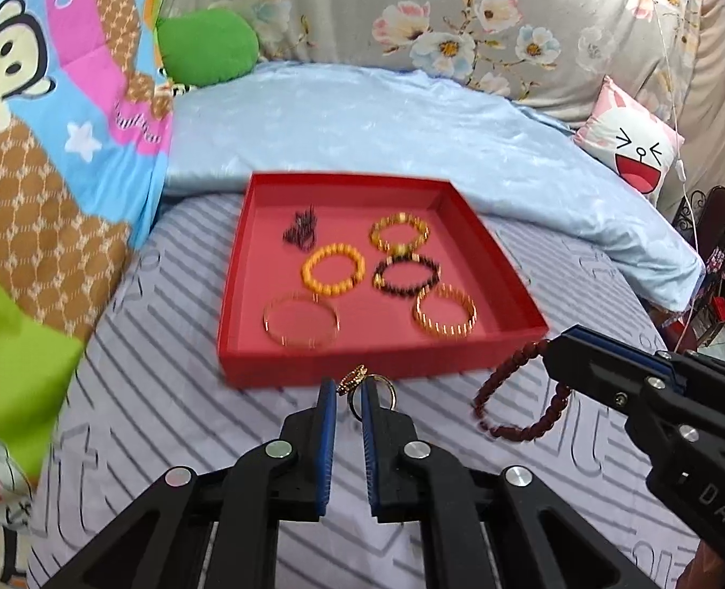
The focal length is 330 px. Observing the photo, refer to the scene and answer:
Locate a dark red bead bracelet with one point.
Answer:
[519, 408]

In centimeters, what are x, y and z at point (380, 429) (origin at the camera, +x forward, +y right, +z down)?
(8.7, 0.5, 3.7)

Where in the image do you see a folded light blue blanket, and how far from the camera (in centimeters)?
(401, 129), 54.3 centimeters

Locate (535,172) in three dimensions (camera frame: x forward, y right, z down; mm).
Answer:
(535, 331, -232)

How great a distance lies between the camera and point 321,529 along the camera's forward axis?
0.160m

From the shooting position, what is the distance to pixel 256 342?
0.245 meters

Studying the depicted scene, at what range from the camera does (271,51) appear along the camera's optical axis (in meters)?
0.842

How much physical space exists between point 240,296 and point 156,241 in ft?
0.468

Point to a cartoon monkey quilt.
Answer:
(26,140)

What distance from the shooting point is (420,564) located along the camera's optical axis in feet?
0.491

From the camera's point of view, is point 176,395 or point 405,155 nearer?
point 176,395

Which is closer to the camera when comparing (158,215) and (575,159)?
(158,215)

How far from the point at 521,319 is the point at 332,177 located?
0.826 ft

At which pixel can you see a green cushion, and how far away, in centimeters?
[208, 46], 64.2 centimeters

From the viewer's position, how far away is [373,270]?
12.68 inches

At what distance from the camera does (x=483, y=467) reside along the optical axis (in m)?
0.199

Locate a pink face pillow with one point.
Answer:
(632, 145)

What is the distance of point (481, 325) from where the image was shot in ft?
0.952

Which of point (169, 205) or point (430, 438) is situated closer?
point (430, 438)

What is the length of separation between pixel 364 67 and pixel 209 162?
2.751 ft

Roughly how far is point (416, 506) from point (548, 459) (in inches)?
8.22

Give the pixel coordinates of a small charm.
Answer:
[383,389]

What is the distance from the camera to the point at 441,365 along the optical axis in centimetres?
23.3
